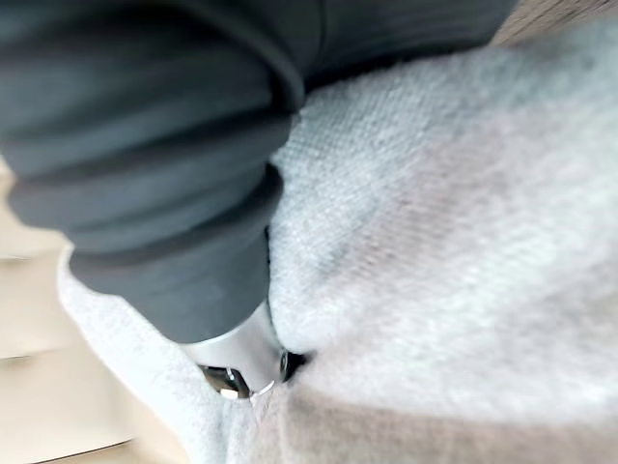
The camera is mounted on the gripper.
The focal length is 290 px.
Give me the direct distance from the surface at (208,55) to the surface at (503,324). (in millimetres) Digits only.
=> 56
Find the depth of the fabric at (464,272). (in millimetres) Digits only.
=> 47
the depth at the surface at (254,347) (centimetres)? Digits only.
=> 7.0
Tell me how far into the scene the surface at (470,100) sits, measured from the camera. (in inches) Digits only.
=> 1.9
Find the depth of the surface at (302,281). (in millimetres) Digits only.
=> 66
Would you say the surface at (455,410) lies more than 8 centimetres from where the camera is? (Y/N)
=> N
